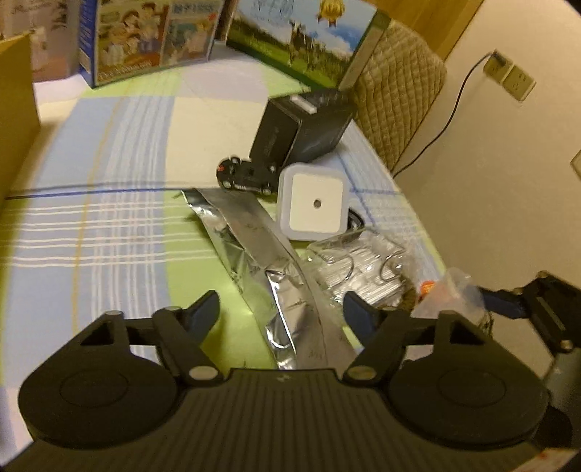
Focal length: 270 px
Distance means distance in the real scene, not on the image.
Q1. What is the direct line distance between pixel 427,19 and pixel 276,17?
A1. 49.4 cm

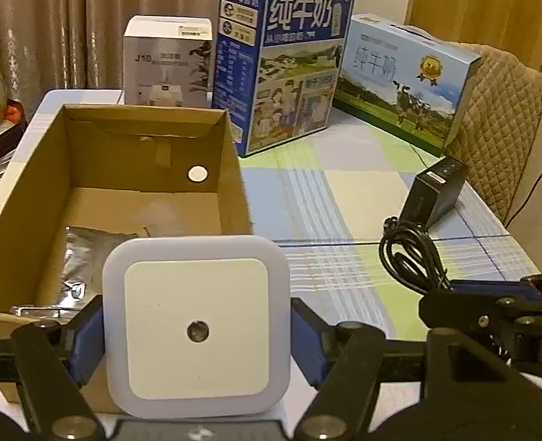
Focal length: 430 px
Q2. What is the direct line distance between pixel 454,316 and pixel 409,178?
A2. 58.0 cm

